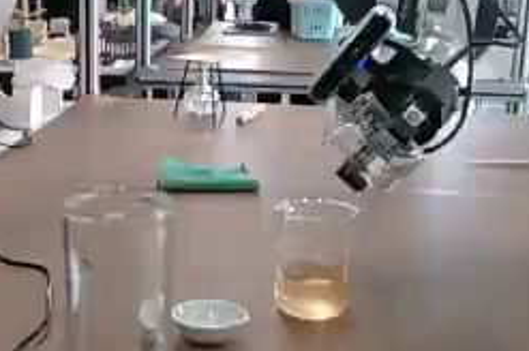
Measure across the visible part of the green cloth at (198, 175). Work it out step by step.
Physical size ≈ 14.3 cm
Endpoints: (160, 172), (256, 180)
Apparent size = √((256 − 160)² + (180 − 172)²) = 96 px
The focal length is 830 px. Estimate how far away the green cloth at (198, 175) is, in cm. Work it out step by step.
Depth = focal length × physical size ÷ apparent size = 830 × 14.3 ÷ 96 = 123.6 cm
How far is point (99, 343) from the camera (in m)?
0.139
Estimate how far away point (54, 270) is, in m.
0.883
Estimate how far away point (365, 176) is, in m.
0.856
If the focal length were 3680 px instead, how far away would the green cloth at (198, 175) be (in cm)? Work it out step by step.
Depth = focal length × physical size ÷ apparent size = 3680 × 14.3 ÷ 96 = 548.2 cm
